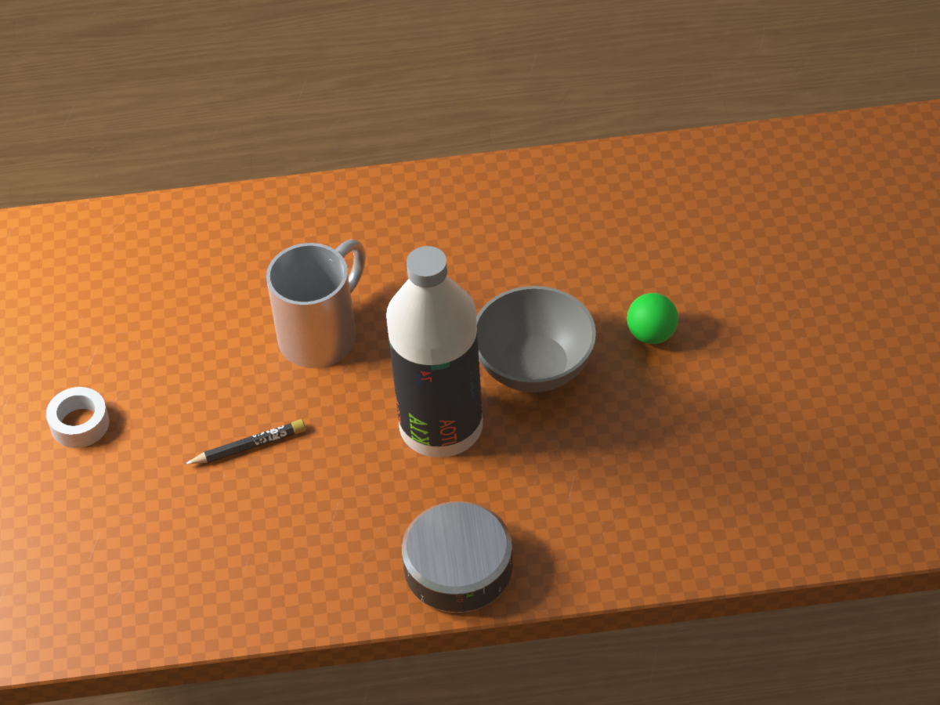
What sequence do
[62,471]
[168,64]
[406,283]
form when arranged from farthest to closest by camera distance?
[168,64]
[62,471]
[406,283]

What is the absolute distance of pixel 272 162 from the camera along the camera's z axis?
2.885 metres

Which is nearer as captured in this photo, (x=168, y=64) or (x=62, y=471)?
(x=62, y=471)

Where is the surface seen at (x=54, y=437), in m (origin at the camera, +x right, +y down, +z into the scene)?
(-0.342, 0.070, 1.772)

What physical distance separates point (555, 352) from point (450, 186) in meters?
0.217

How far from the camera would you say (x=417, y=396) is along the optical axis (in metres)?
1.688

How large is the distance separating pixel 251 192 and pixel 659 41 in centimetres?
119.0

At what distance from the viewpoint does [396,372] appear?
1686mm

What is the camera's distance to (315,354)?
179.5 centimetres

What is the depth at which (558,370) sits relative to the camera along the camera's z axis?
1.791m

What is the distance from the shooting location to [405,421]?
1728 mm

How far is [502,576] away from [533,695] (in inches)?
29.51

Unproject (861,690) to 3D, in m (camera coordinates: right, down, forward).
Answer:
(0.427, 0.369, 2.348)

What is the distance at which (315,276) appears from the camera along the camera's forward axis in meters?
1.815

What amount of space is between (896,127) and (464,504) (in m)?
0.580

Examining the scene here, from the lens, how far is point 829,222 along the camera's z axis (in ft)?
6.190
